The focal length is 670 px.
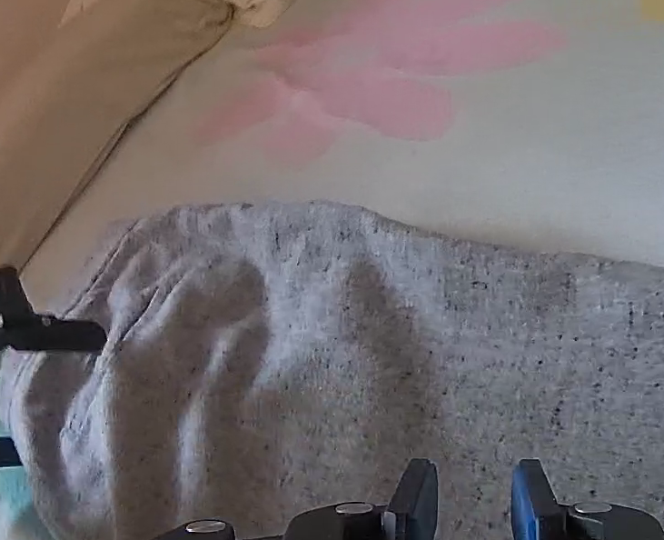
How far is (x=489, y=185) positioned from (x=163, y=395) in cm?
19.3

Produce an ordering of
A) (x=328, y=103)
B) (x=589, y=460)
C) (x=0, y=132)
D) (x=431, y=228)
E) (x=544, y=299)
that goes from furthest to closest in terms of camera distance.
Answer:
(x=0, y=132) > (x=328, y=103) > (x=431, y=228) > (x=544, y=299) > (x=589, y=460)

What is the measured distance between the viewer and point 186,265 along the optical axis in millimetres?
392

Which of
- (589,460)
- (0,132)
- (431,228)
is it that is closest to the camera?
(589,460)

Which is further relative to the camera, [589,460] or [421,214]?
[421,214]

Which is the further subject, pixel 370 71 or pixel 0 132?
pixel 0 132

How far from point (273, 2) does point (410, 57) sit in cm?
25.4

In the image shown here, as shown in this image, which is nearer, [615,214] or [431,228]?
[615,214]

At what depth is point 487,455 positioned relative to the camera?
0.23 metres

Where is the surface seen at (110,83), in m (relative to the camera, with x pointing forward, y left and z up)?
(0.631, 0.224, 0.183)

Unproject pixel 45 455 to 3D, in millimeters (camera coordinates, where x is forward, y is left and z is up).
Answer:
(327, 155, -92)

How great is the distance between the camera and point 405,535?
9.4 centimetres

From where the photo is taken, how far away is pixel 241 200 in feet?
1.48

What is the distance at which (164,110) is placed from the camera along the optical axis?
2.081 ft

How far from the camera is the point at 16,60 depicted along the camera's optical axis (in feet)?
2.71

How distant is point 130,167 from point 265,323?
327mm

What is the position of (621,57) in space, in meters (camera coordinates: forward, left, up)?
(0.360, -0.164, 0.128)

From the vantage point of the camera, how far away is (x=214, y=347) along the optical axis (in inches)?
12.59

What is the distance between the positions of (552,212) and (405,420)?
0.411ft

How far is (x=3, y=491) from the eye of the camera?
1.153ft

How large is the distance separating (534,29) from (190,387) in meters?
0.31

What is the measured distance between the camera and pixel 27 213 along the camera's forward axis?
57.7 cm

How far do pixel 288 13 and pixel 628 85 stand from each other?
1.294ft
